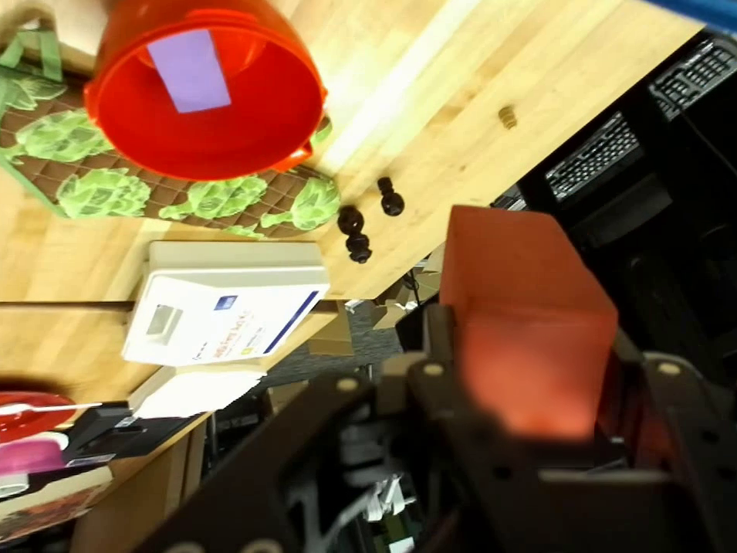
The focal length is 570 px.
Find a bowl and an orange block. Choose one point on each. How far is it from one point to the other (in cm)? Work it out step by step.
Bowl: pixel (260, 116), depth ≈ 40.3 cm
Orange block: pixel (530, 270), depth ≈ 16.3 cm
Difference across the image ≈ 18.3 cm
Depth difference = 40.3 - 16.3 = 24.0 cm
Total distance = √(difference across the image² + depth difference²) = √(18.3² + 24.0²) = 30.2 cm
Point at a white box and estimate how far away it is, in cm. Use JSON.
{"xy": [228, 309], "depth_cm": 64.5}
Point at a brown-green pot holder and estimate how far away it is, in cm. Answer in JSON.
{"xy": [106, 192], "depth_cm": 45.8}
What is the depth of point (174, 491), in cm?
132.7
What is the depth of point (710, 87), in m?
0.980
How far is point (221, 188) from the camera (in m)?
0.517
